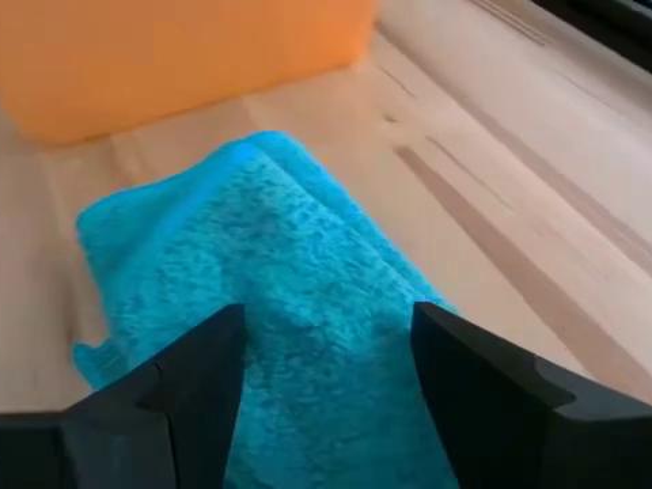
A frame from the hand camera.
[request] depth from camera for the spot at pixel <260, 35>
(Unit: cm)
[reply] 18.3 cm
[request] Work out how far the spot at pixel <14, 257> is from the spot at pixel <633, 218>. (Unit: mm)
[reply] 228 mm
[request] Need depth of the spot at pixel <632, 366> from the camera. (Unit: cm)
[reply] 13.9 cm
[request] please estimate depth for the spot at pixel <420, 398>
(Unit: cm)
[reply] 10.9 cm
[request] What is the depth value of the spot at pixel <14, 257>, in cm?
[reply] 14.9 cm
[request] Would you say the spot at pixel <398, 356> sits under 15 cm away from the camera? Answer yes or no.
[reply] Yes
